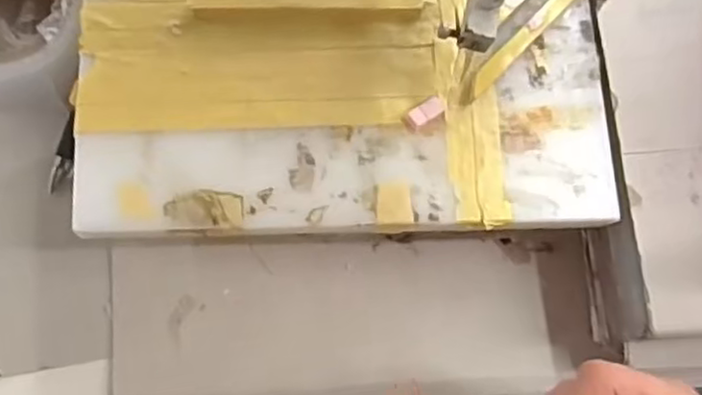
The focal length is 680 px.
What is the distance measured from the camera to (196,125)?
372 mm

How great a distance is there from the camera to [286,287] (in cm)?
41.4

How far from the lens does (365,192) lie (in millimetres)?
372

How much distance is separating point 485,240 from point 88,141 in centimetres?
24.9

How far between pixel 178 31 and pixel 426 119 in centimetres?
14.8

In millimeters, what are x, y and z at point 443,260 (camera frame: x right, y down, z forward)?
(58, 41, 433)

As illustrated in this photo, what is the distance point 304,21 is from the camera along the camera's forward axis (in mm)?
387

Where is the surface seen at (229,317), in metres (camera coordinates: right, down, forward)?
(-0.074, 0.073, 0.405)

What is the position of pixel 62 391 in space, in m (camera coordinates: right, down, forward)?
(-0.167, 0.112, 0.379)

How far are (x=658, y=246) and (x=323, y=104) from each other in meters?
0.202

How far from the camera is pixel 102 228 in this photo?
1.154ft

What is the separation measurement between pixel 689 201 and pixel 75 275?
1.179ft

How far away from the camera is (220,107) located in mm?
374

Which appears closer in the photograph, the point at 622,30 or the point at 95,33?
the point at 95,33

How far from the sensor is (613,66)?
0.408 meters

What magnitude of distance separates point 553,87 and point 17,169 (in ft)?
1.067

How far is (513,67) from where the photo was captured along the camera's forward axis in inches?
15.66

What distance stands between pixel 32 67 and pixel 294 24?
15.3cm

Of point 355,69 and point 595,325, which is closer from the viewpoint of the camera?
point 355,69

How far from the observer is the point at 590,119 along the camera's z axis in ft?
1.311

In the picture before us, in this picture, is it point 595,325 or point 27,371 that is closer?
point 27,371
